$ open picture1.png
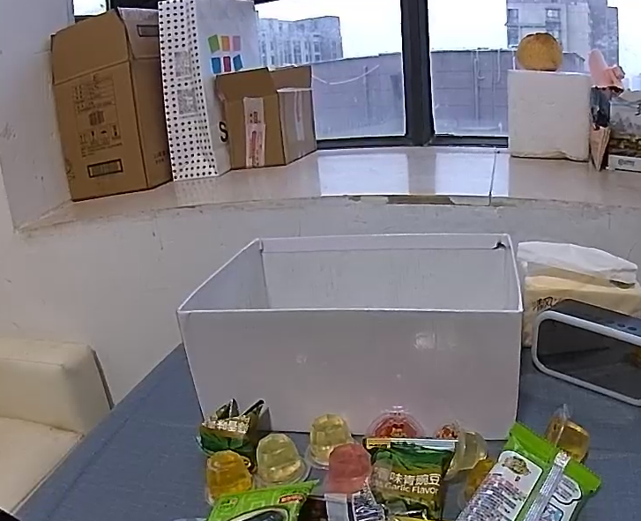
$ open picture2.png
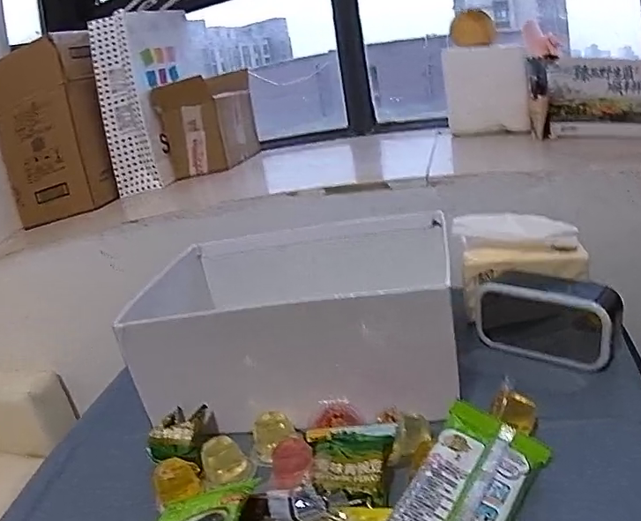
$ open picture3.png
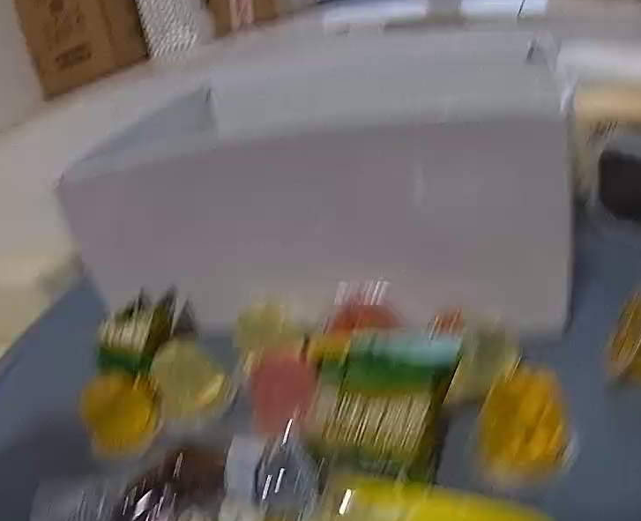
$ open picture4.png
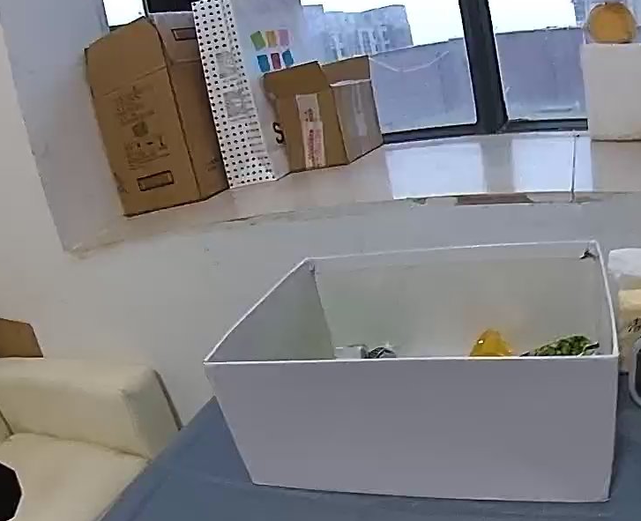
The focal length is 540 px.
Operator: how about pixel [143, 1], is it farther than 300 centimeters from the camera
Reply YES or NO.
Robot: NO
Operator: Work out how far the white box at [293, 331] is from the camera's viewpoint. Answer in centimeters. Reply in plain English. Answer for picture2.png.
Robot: The white box at [293, 331] has a depth from the camera of 41.3 centimeters.
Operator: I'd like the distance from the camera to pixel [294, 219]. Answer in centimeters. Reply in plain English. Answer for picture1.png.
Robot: Pixel [294, 219] is at a depth of 79.7 centimeters.
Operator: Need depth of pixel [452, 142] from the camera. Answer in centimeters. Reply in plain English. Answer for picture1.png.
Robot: From the look of it, pixel [452, 142] is 123.5 centimeters from the camera.
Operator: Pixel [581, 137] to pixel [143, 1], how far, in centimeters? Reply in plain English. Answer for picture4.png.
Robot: The distance of pixel [581, 137] from pixel [143, 1] is about 111.5 centimeters.
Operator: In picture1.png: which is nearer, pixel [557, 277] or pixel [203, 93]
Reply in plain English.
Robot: Of pixel [557, 277] and pixel [203, 93], the camera is closer to pixel [557, 277].
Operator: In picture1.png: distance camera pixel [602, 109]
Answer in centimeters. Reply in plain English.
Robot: Pixel [602, 109] lies at roughly 88.8 centimeters from the camera.
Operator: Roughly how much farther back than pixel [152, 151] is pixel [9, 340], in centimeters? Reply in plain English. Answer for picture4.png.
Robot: Along the optical axis, pixel [9, 340] is offset behind pixel [152, 151] by 19.7 centimeters.
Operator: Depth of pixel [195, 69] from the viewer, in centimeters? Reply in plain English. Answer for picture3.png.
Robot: The distance from the camera to pixel [195, 69] is 64.4 centimeters.
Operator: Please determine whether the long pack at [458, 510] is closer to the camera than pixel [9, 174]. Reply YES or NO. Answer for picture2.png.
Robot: YES
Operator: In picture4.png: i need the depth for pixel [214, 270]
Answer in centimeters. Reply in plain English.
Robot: Looking through the camera, pixel [214, 270] is about 84.3 centimeters away.
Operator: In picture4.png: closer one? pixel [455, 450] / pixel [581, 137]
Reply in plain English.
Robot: Comparing pixel [455, 450] and pixel [581, 137], the smaller distance from the camera belongs to pixel [455, 450].
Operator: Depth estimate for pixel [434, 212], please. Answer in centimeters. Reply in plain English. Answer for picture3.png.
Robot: Looking through the camera, pixel [434, 212] is about 24.2 centimeters away.
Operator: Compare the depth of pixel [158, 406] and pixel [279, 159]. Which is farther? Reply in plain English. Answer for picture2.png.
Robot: Between pixel [158, 406] and pixel [279, 159], the more distant from the lens is pixel [279, 159].
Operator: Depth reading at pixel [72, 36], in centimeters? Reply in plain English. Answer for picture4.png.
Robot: From the look of it, pixel [72, 36] is 100.6 centimeters from the camera.
